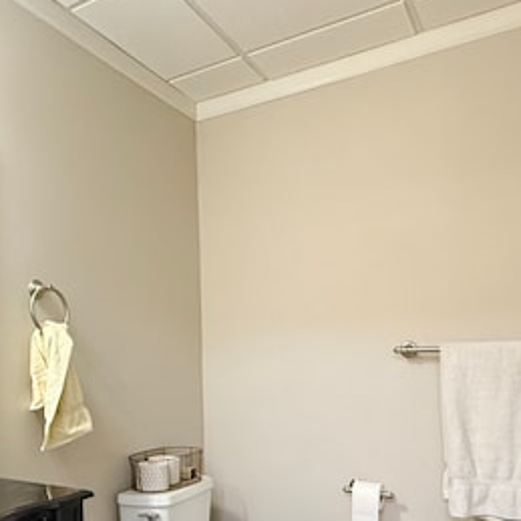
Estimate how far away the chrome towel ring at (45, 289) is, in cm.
181.7
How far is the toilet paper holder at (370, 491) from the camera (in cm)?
220.7
